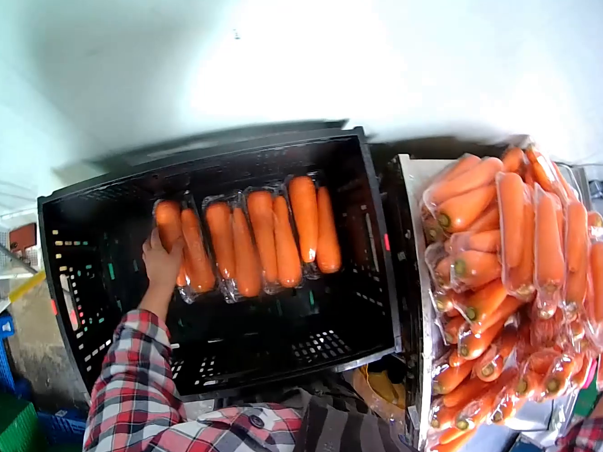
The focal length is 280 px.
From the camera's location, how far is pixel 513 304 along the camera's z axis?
1.435 ft

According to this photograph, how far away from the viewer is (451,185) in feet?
1.462

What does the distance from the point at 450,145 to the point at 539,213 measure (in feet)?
0.921

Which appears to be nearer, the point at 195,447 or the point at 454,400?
the point at 195,447

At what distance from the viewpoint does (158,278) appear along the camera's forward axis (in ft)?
1.412

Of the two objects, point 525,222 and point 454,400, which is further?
point 454,400

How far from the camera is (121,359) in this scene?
0.274 m

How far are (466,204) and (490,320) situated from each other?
0.219 metres

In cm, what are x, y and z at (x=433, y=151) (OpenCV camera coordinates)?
(31.8, -18.2, 60.0)

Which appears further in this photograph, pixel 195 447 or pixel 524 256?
pixel 524 256

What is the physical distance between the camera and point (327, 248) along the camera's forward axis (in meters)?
0.589

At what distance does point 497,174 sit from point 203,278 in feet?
2.067

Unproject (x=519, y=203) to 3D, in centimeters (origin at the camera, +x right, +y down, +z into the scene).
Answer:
(40.0, -4.8, 39.3)

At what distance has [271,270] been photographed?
0.579 m

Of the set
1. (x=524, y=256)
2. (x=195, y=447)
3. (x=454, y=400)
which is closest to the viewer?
(x=195, y=447)

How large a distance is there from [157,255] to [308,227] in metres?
0.308

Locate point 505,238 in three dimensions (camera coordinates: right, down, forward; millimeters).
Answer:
(350, 16, 381)

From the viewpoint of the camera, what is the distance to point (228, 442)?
0.153m

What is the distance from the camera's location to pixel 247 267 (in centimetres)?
56.4

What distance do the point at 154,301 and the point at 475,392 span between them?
2.138 ft

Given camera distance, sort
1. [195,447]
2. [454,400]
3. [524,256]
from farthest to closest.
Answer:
[454,400]
[524,256]
[195,447]

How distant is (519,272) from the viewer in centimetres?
35.2

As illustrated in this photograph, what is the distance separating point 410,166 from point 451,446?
0.619 meters
